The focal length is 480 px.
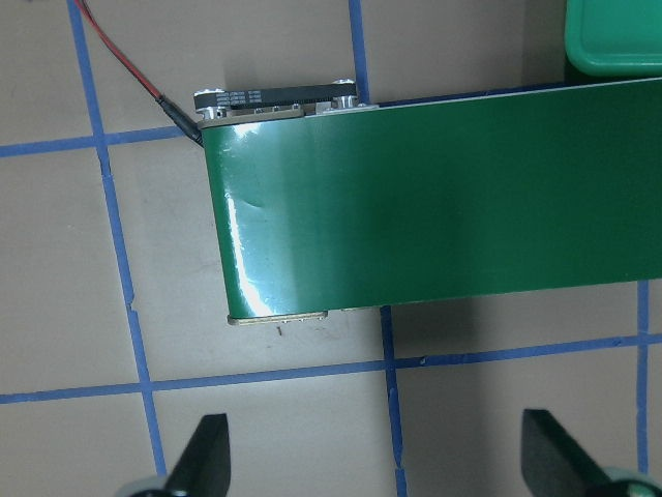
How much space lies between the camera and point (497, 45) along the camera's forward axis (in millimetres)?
408

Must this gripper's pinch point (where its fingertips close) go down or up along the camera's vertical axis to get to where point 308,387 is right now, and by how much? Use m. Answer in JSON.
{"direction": "down", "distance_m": 0.076}

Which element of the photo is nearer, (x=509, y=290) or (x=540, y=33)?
(x=509, y=290)

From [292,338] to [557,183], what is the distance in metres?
0.266

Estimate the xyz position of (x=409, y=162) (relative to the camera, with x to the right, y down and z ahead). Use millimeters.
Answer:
(56, -66, 357)

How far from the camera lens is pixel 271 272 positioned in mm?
372

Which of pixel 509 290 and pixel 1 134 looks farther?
pixel 1 134

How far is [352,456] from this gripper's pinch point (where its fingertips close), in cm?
35.3

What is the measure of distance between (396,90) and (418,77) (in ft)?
0.071

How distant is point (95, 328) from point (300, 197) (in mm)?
254

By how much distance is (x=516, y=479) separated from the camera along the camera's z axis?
48.2 centimetres

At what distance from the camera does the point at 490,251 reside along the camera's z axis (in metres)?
0.367

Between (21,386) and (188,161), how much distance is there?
0.931 ft

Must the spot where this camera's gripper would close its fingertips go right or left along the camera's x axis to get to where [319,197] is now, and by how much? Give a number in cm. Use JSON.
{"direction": "left", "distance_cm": 2.4}

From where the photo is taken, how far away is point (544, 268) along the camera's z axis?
36.9 centimetres

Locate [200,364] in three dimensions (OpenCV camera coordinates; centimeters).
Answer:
(-13.0, 11.1, 46.6)

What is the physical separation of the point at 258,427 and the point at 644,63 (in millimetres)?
471

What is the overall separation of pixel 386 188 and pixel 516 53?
176mm

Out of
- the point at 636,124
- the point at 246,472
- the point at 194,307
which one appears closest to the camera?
the point at 636,124

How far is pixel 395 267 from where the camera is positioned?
370mm

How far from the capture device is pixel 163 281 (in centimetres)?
45.1

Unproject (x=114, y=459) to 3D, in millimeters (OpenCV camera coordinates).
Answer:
(-223, 212, 486)

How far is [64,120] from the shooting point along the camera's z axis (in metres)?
0.426

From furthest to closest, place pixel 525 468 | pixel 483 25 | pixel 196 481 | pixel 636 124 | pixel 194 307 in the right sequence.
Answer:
pixel 194 307 > pixel 483 25 > pixel 636 124 > pixel 525 468 > pixel 196 481

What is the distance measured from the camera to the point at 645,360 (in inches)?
17.97

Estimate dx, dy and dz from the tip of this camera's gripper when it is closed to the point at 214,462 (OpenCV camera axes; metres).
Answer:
(-0.045, 0.000, -0.031)

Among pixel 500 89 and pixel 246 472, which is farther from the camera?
pixel 246 472
